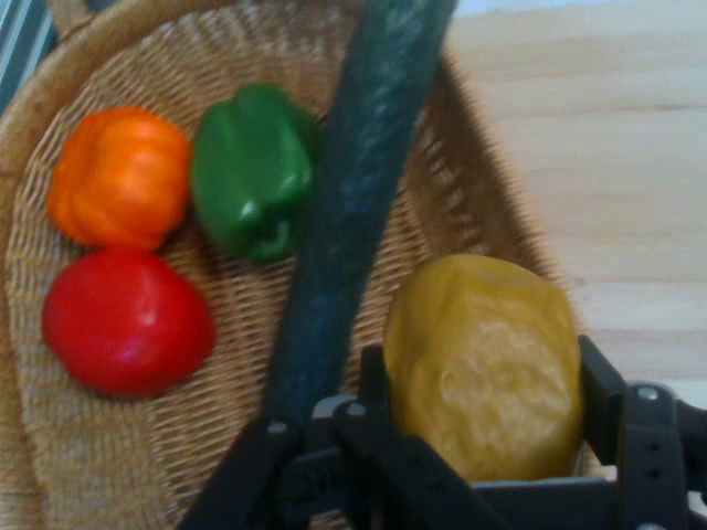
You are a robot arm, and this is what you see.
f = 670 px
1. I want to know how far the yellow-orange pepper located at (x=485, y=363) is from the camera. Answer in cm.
It's roughly 15.2 centimeters from the lens.
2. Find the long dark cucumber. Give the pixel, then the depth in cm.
(x=355, y=187), 28.4 centimeters
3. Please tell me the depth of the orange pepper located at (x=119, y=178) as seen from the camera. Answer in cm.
33.0 centimeters from the camera.
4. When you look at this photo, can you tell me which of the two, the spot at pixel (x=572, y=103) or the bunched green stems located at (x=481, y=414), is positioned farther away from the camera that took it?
I can't spot any bunched green stems.
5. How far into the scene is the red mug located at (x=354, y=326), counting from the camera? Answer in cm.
I can't see the red mug here.
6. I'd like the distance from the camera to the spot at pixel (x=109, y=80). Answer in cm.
Around 38.4 centimeters.
